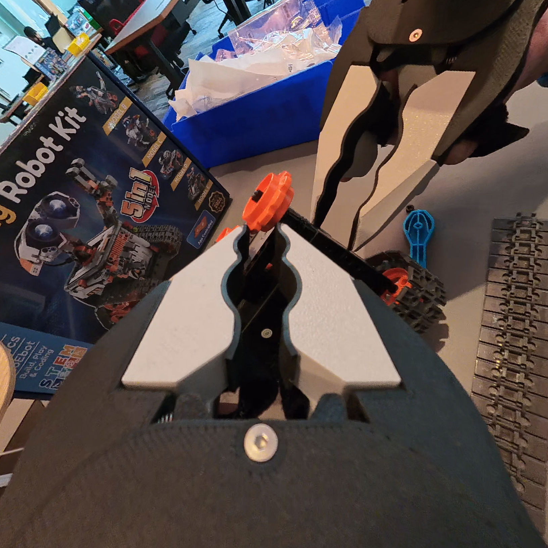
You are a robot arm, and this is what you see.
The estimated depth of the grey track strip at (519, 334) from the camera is 19.8 cm.
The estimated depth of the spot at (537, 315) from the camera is 20.0 cm.
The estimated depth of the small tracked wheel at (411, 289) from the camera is 17.5 cm.
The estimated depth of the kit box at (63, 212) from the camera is 25.2 cm.
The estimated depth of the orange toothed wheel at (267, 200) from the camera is 13.8 cm.
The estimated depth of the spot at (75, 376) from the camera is 6.4 cm.
